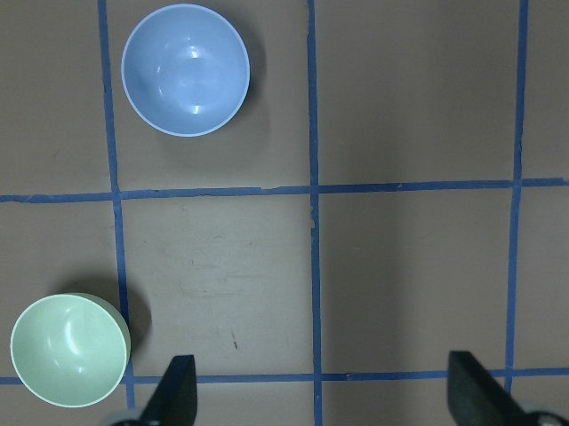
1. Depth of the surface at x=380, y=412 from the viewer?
The surface at x=380, y=412 sits about 52.8 cm away.
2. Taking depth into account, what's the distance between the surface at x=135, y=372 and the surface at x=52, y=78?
They're about 37.8 cm apart.
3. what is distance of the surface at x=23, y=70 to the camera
It's 48.8 cm away.
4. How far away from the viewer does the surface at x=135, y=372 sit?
53.1 cm from the camera.
